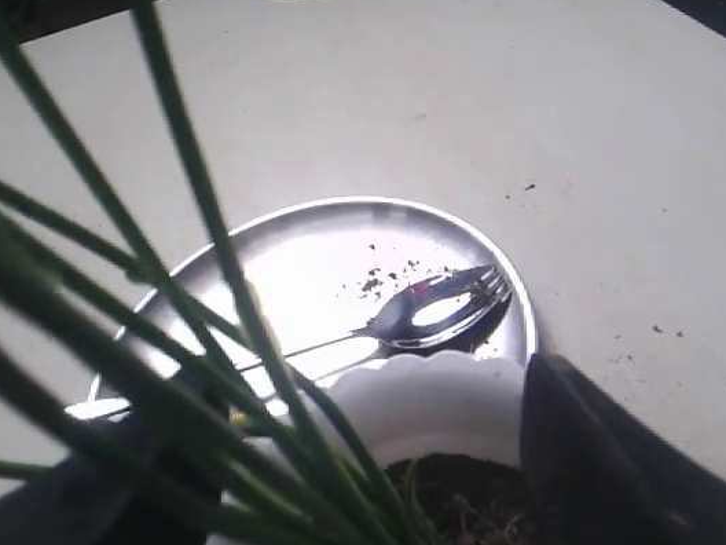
Based on this photo, what's the distance between point (x=257, y=270) and point (x=653, y=450), in meters? Number only.
0.294
How far is point (x=604, y=138) located from point (x=686, y=452), in meters? Number only.
0.198
Compute the depth of point (x=686, y=452) in camera coordinates. I need it in meters. Number only.
0.244
Give me the depth of point (x=255, y=7). I need it in meters. Number only.
0.655
